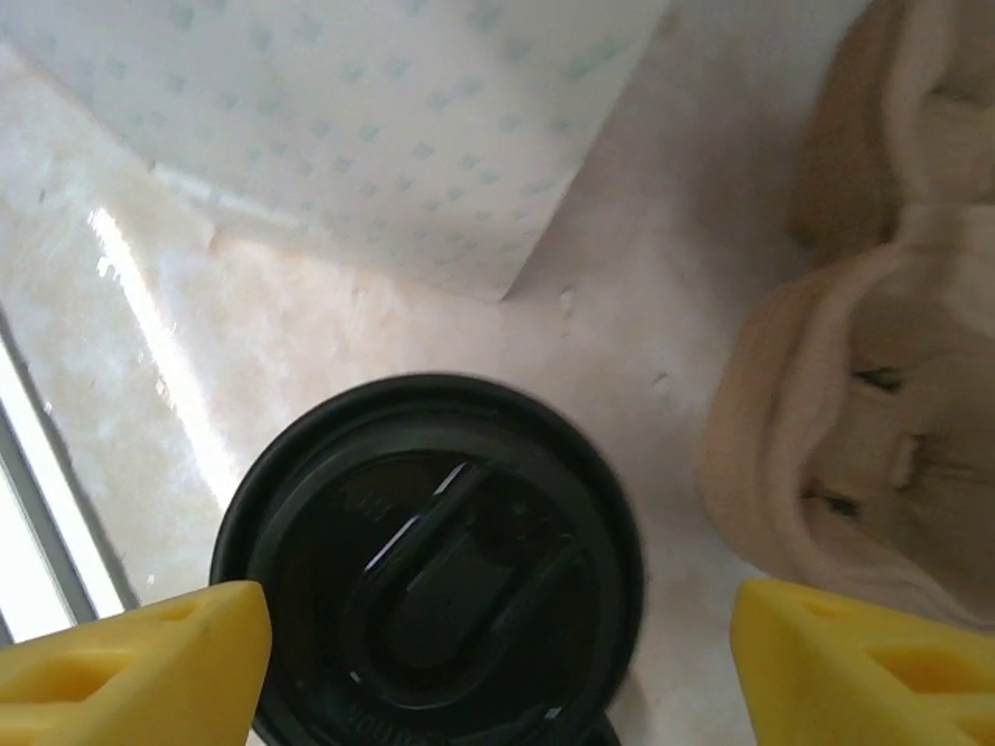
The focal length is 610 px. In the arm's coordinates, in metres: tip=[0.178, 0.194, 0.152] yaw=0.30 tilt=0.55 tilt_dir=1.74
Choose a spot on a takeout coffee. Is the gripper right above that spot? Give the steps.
Takeout coffee: at (428, 560)
Going straight down, the gripper lands at: (488, 569)
Gap right in the picture ≈ -0.012 m
Gap up in the picture ≈ 0.003 m
Picture right, in the arm's axes = (cos(yaw), sin(yaw)) = (cos(0.30), sin(0.30)) = (0.955, 0.296)
Picture up, in the arm's axes = (-sin(yaw), cos(yaw)) = (-0.296, 0.955)
Move = gap right × picture right + gap up × picture up = -0.012 × (0.955, 0.296) + 0.003 × (-0.296, 0.955) = (-0.012, -0.001) m
Target = tip + move = (0.178, 0.194) + (-0.012, -0.001) = (0.166, 0.193) m
Distance to move = √((-0.012)² + (-0.001)²) = 0.012 m
Lined up (within 0.02 m)? 0.012 < 0.02, so yes
